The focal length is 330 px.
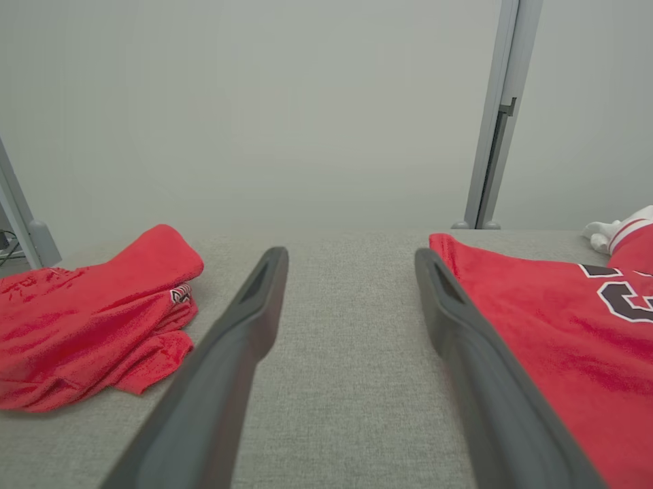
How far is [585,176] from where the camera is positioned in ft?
2.116

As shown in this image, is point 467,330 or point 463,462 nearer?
point 467,330

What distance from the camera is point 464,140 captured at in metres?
0.636

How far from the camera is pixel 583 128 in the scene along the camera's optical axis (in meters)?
0.598

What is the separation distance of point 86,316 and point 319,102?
523mm

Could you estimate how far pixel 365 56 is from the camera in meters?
0.580

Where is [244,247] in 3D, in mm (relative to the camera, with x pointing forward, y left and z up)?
(408, 96, -4)

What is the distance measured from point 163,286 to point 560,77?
0.713m

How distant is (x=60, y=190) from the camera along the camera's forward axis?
77.2cm

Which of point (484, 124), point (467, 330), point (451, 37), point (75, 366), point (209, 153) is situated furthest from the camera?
point (209, 153)

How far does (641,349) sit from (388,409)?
18.5 cm

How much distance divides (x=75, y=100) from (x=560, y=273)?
84.6cm

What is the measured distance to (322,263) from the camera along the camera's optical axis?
0.363 meters

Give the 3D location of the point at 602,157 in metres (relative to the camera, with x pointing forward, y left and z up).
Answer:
(0.621, -0.568, 0.181)

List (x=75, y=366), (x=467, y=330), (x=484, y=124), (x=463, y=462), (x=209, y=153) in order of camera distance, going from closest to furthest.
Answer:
(x=467, y=330)
(x=463, y=462)
(x=75, y=366)
(x=484, y=124)
(x=209, y=153)

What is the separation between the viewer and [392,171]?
68.1 cm

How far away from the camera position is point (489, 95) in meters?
0.592

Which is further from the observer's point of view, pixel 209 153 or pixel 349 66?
pixel 209 153

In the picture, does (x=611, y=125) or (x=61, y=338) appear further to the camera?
(x=611, y=125)

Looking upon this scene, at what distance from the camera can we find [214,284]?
0.340 m

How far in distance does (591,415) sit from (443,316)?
0.590ft

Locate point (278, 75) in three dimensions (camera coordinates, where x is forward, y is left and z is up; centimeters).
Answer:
(61.1, 8.7, 30.9)

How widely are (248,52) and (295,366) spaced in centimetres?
56.9
